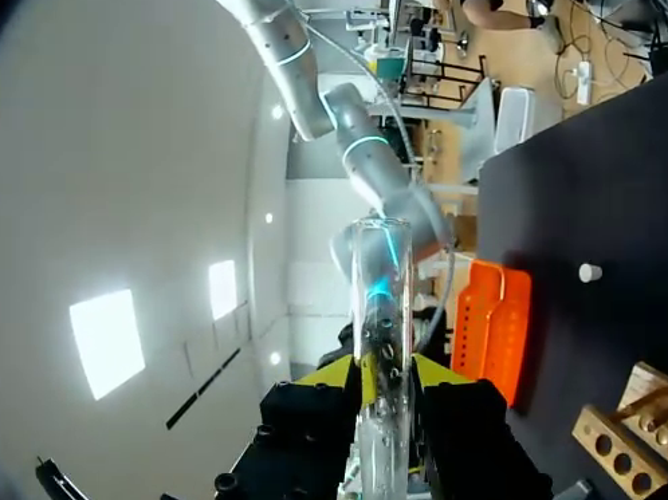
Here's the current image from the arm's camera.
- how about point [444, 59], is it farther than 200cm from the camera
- yes
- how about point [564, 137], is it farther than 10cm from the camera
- yes
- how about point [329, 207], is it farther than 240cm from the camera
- yes
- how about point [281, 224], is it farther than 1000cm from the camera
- no
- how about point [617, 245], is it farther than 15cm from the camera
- yes
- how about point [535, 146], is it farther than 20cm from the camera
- yes
